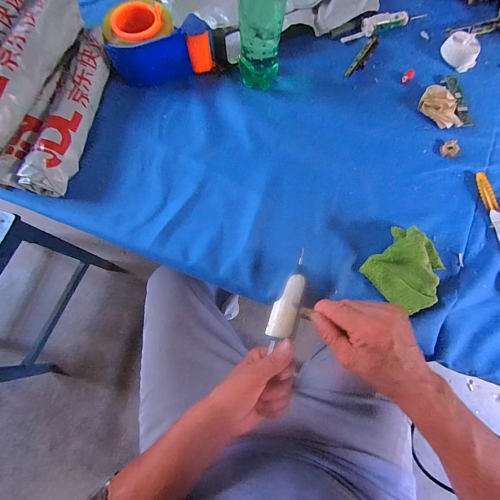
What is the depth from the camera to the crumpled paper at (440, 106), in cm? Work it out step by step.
Edges: (423, 92), (462, 124)
Physical span parallel to the image plane ≈ 7.8 cm
Span in pixels = √((462 - 423)² + (124 - 92)²) = 50 px
Focal length ≈ 250 px
Distance from the camera = focal length · physical span / span in pixels = 250 · 7.8 / 50 = 39.0 cm
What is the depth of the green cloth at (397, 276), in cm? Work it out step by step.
Edges: (371, 255), (435, 304)
Physical span parallel to the image plane ≈ 10.3 cm
Span in pixels = √((435 - 371)² + (304 - 255)²) = 81 px
Distance from the camera = focal length · physical span / span in pixels = 250 · 10.3 / 81 = 31.8 cm
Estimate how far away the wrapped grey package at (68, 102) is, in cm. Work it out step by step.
Edges: (100, 27), (24, 187)
Physical span parallel to the image plane ≈ 25.9 cm
Span in pixels = √((100 - 24)² + (187 - 27)²) = 177 px
Distance from the camera = focal length · physical span / span in pixels = 250 · 25.9 / 177 = 36.6 cm
